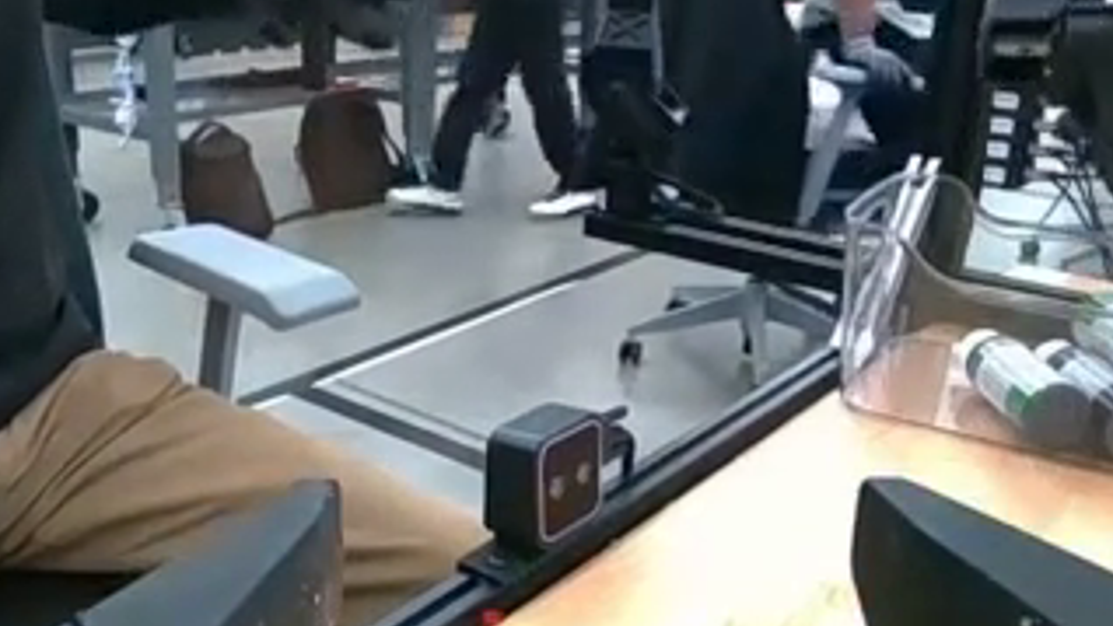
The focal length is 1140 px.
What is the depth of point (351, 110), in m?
3.72
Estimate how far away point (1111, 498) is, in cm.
53.2
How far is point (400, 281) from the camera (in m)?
3.30
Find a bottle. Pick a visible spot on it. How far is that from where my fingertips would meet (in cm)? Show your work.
Where the fingertips would meet: pixel (615, 530), depth ≈ 10.9 cm
Bottle: pixel (1013, 379), depth ≈ 58.1 cm
Ahead = object depth - fingertip depth = 58.1 - 10.9 = 47.2 cm
Right of the fingertips ≈ 25.0 cm
Down from the fingertips ≈ 0.3 cm
Total distance = sqrt(ahead^2 + right^2 + down^2) = sqrt(47.2^2 + 25.0^2 + 0.3^2) = 53.4 cm
